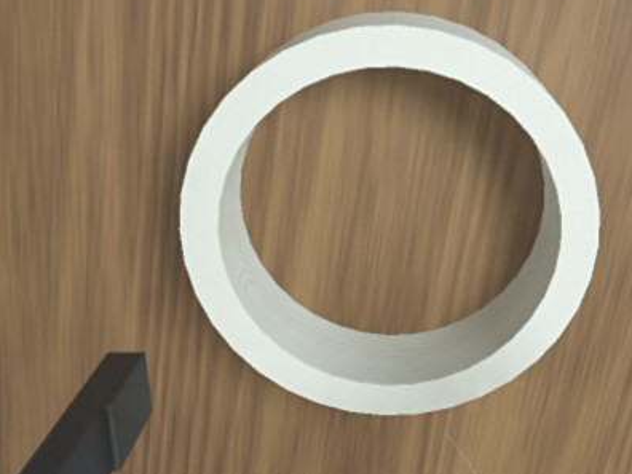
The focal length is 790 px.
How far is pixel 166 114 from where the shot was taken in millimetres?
195

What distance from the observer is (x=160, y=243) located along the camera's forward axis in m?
0.21

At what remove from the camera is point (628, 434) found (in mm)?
216

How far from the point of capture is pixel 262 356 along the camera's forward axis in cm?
19.0

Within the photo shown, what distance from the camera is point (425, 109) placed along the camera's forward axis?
0.19 meters

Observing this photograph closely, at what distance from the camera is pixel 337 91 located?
18.8 cm

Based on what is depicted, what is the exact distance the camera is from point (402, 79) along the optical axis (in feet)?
0.61

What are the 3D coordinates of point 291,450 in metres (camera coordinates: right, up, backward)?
(-0.006, -0.060, -0.229)

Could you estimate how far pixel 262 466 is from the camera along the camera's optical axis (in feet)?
0.76

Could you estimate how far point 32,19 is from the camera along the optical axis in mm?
190
